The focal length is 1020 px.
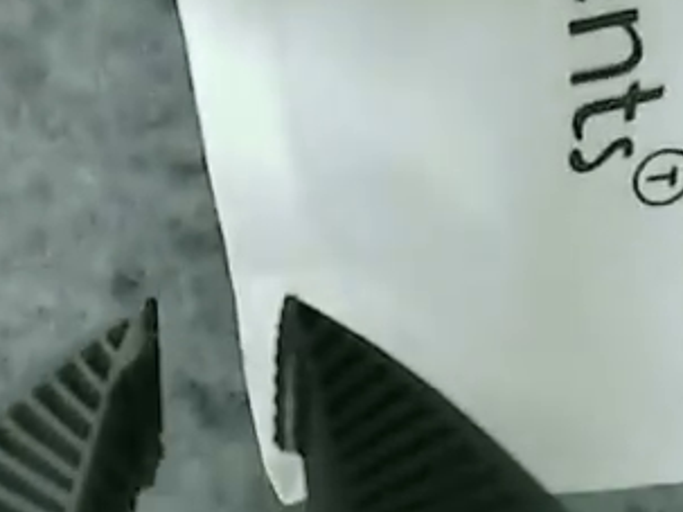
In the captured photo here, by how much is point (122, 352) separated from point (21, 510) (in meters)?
0.03

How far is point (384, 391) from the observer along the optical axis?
0.12 m

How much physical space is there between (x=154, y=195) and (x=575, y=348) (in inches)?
3.22

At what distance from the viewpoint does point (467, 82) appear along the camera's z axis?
6.68 inches

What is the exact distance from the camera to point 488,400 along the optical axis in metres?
0.20

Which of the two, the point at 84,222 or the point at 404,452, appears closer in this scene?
the point at 404,452

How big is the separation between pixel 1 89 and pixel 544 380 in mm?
111

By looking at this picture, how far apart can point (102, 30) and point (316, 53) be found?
34mm

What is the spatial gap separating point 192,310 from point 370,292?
34mm

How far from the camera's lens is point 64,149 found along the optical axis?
16.9 cm

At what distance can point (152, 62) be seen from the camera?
162mm

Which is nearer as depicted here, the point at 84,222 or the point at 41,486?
the point at 41,486

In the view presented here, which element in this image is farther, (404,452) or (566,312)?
(566,312)

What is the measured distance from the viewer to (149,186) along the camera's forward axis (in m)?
0.17

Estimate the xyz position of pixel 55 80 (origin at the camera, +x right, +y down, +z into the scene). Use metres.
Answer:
(-0.047, -0.029, 0.162)

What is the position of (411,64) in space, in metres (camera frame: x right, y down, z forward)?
(0.011, -0.031, 0.166)

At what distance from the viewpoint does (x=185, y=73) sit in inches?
6.42

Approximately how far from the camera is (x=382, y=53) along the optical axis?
164 mm

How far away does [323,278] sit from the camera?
7.17 inches

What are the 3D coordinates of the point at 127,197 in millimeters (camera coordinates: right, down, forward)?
(-37, -10, 176)

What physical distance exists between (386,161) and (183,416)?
0.228 feet
